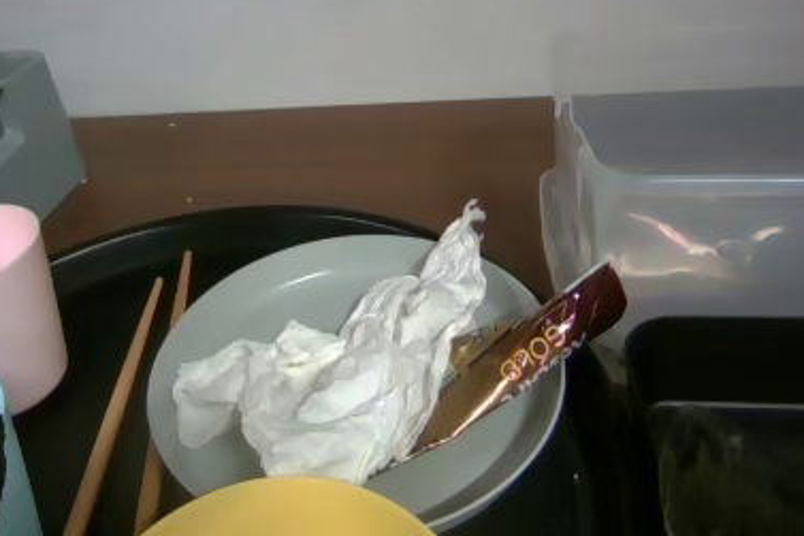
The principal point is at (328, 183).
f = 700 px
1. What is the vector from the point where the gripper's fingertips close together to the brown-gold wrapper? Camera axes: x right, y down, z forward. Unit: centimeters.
9.9, 1.7, 17.8
